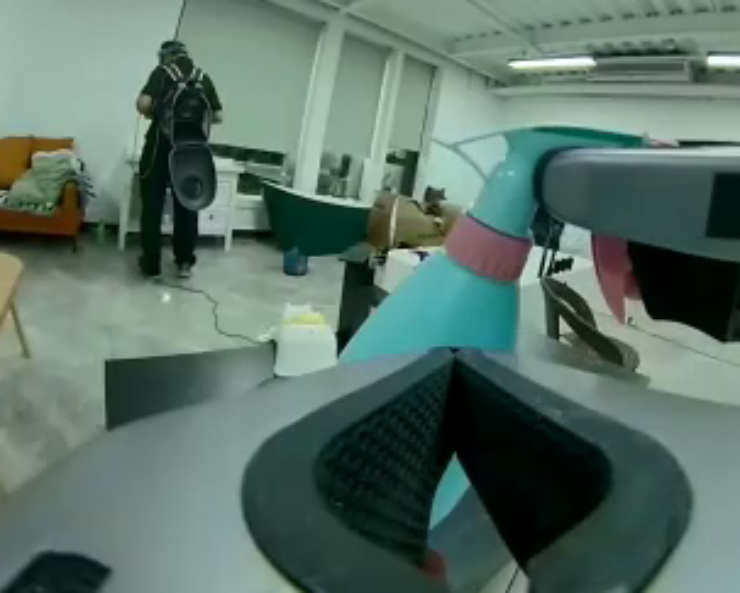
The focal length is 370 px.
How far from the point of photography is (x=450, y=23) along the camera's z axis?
3.420 meters

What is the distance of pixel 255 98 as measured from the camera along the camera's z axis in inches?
139.74

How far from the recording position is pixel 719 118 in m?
2.711

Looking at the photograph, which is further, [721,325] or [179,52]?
[179,52]

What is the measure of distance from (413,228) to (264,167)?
1.855 meters

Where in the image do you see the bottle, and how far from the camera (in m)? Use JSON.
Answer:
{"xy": [475, 269], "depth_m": 0.139}

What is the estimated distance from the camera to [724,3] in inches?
56.56

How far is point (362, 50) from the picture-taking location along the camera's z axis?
380.5 cm

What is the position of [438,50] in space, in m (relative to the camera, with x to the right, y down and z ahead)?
(0.794, -3.114, 3.912)

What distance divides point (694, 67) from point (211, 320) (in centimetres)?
536.3

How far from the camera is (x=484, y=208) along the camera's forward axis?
129 millimetres

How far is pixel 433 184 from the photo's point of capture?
4.741 m

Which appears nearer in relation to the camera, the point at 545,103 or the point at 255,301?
the point at 255,301

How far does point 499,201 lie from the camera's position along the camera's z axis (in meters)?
0.124

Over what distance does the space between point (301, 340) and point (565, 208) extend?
50.2 centimetres

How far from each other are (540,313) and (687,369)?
1362 millimetres

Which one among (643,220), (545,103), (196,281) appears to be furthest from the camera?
(545,103)

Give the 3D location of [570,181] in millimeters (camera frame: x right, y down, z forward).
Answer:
(63, -33, 100)
